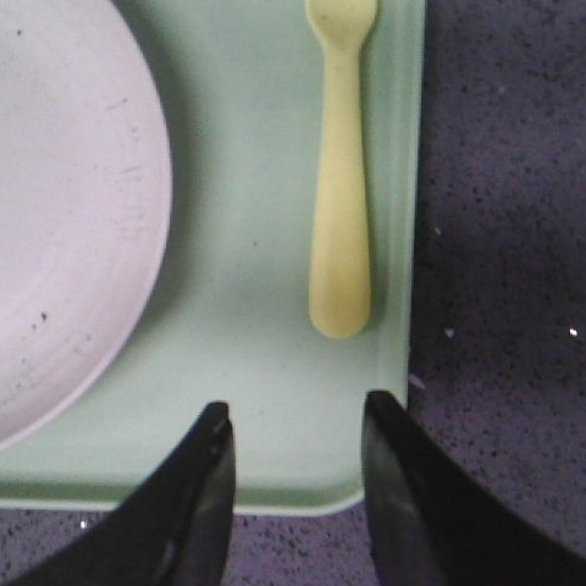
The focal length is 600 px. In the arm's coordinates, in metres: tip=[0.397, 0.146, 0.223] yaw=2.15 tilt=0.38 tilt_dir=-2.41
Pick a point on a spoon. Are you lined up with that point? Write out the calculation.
Spoon: pixel (341, 23)
Where the gripper would land: (325, 370)
Error right in the image ≈ 0.008 m
Error up in the image ≈ 0.124 m
Image right, in the arm's axes = (cos(yaw), sin(yaw)) = (cos(2.15), sin(2.15)) = (-0.547, 0.837)
Image up, in the arm's axes = (-sin(yaw), cos(yaw)) = (-0.837, -0.547)
Move = error right × image right + error up × image up = 0.008 × (-0.547, 0.837) + 0.124 × (-0.837, -0.547) = (-0.108, -0.061) m
Target = tip + move = (0.397, 0.146) + (-0.108, -0.061) = (0.289, 0.085) m
Distance to move = √((-0.108)² + (-0.061)²) = 0.124 m
Lined up (within 0.02 m)? 0.124 ≥ 0.02, so no
